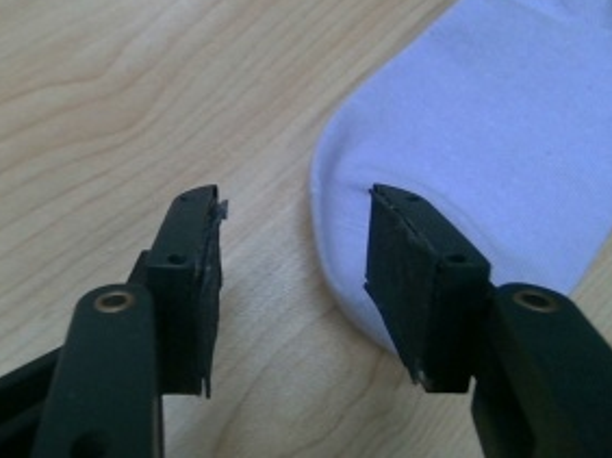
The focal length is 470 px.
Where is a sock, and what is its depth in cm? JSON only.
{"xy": [526, 113], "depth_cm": 15.3}
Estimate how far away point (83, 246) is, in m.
0.134
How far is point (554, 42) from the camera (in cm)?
16.7
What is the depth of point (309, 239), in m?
0.135
